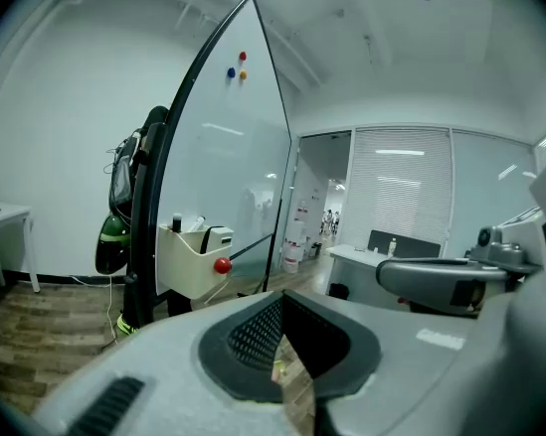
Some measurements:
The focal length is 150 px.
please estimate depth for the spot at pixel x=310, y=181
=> 289.5 centimetres.
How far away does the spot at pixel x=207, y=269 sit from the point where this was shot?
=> 23.6 centimetres.
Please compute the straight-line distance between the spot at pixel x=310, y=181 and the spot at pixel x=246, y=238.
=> 251.5 centimetres.
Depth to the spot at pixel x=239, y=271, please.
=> 206.4 centimetres.
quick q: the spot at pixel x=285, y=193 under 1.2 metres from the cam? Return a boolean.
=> False
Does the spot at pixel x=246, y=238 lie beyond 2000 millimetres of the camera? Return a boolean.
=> False
